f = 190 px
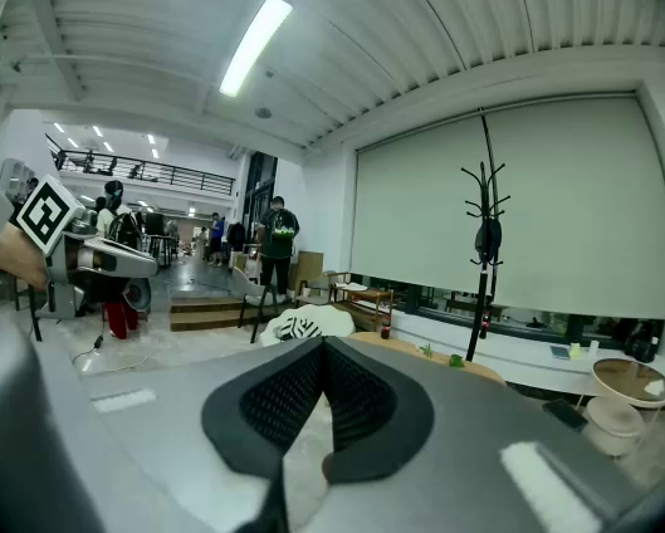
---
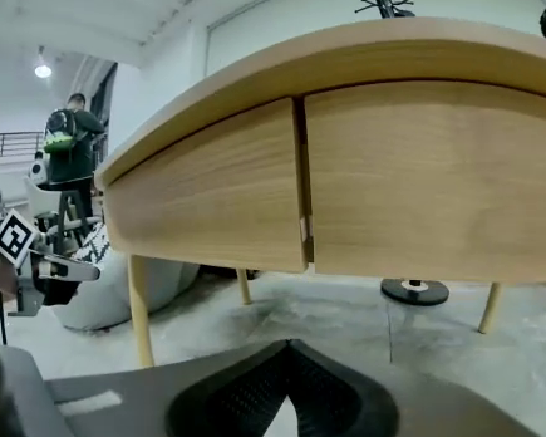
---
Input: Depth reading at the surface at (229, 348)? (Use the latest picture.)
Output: 44 centimeters.
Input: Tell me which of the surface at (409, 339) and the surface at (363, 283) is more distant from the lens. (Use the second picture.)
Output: The surface at (363, 283).
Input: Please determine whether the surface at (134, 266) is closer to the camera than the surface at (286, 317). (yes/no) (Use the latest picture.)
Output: Yes.
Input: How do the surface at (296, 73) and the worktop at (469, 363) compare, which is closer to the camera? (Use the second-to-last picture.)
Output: The worktop at (469, 363).
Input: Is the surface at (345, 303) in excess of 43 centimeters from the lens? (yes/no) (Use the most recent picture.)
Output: Yes.
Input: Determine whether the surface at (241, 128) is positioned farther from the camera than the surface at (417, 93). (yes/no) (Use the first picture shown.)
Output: Yes.
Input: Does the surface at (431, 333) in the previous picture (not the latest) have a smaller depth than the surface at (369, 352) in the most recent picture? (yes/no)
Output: No.
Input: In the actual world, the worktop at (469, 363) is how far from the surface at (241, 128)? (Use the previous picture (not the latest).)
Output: 368 centimeters.
